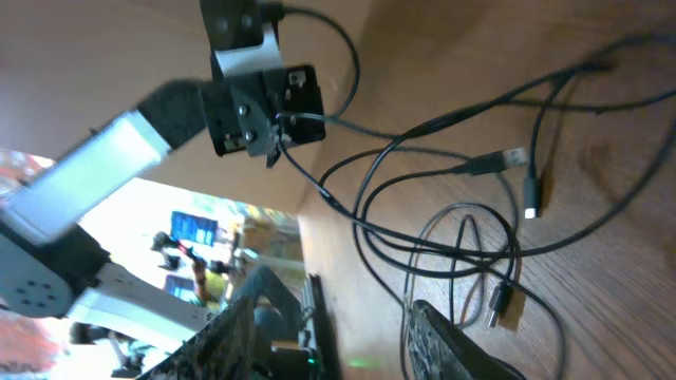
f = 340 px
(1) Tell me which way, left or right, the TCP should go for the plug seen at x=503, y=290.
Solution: right
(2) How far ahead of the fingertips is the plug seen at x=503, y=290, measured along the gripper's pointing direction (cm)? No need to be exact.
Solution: 14
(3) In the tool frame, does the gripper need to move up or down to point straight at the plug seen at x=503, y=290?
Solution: down
